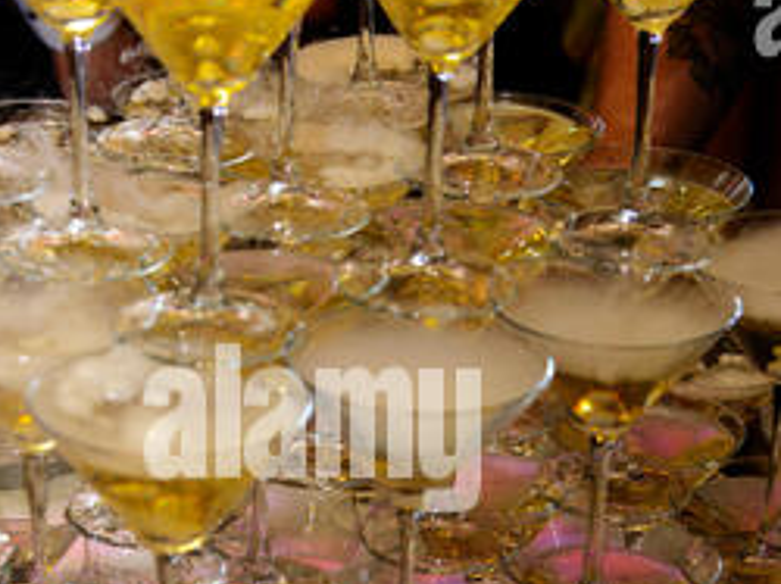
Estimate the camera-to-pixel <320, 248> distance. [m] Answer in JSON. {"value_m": 1.230}
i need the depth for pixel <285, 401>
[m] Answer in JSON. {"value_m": 1.025}
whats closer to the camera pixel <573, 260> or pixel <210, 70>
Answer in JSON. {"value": "pixel <210, 70>"}
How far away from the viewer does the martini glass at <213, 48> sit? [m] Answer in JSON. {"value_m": 1.033}
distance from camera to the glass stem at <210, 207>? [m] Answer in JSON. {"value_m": 1.086}
